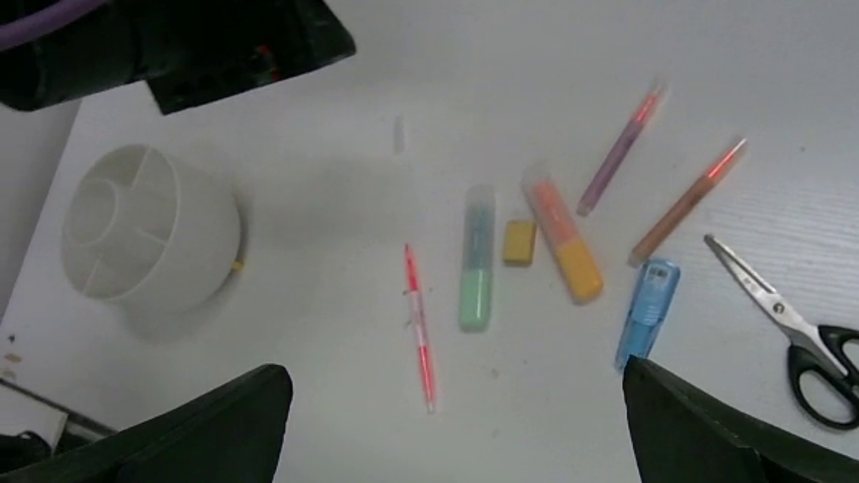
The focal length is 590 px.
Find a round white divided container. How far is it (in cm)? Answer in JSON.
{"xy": [148, 228], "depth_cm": 50.7}
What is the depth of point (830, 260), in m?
0.392
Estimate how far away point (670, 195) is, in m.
0.439
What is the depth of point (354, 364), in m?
0.507
